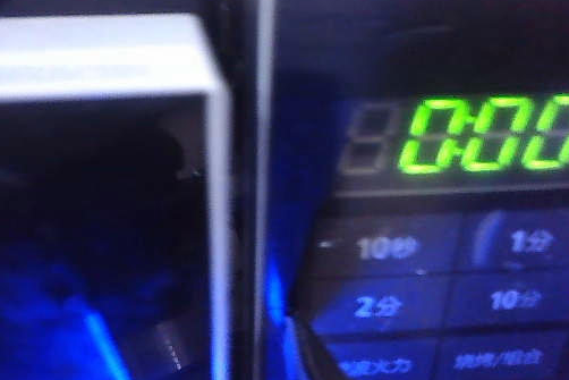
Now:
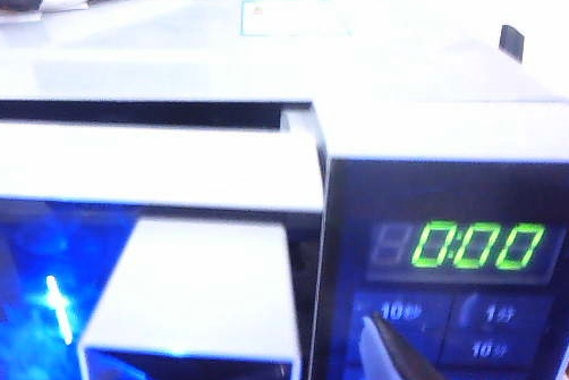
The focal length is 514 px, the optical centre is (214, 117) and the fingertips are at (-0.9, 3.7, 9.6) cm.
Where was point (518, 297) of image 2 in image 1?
[559, 210]
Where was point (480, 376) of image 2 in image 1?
[500, 343]
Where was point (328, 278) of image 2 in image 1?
[274, 197]
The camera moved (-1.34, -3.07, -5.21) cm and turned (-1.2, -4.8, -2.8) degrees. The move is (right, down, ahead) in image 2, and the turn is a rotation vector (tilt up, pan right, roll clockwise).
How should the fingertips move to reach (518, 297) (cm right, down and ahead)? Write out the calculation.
Match in image 1: (559, 210)
Lens distortion: small
Corrected for the turn = (559, 210) rotated by (1.2, 4.8, 2.8) degrees = (619, 223)
Shift in x = 619 − 518 = 101 px
Pixels from centre = 619 − 214 = 405 px
Depth = (focal length × move right − pixels from centre × move ahead) / shift = (514 × (-1.34) − 405 × (-5.21)) / 101 = (-688.76 − (-2110.05)) / 101 = 1421.29 / 101 = 14.1 cm
Right of the camera = (x − centre x) × depth / focal length = (518 − 214) × 14.1 / 514 = 8.3 cm
Down from the camera = (y − centre y) × depth / focal length = (297 − 117) × 14.1 / 514 = 4.9 cm
From the fingertips = (right, down, depth) − fingertips = (8.3, 4.9, 14.1) − (-0.9, 3.7, 9.6) = (9.2, 1.2, 4.5) cm
Between the fingers? no
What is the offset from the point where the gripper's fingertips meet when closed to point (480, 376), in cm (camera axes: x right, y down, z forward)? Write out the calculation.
Match in image 1: (500, 343)
Lens distortion: small
Corrected for the turn = (500, 343) rotated by (1.2, 4.8, 2.8) degrees = (544, 357)
Shift in x = 544 − 480 = 64 px
Pixels from centre = 544 − 214 = 330 px
Depth = (focal length × move right − pixels from centre × move ahead) / shift = (514 × (-1.34) − 330 × (-5.21)) / 64 = (-688.76 − (-1719.3)) / 64 = 1030.54 / 64 = 16.1 cm
Right of the camera = (x − centre x) × depth / focal length = (480 − 214) × 16.1 / 514 = 8.3 cm
Down from the camera = (y − centre y) × depth / focal length = (376 − 117) × 16.1 / 514 = 8.1 cm
From the fingertips = (right, down, depth) − fingertips = (8.3, 8.1, 16.1) − (-0.9, 3.7, 9.6) = (9.2, 4.4, 6.5) cm
Between the fingers? no
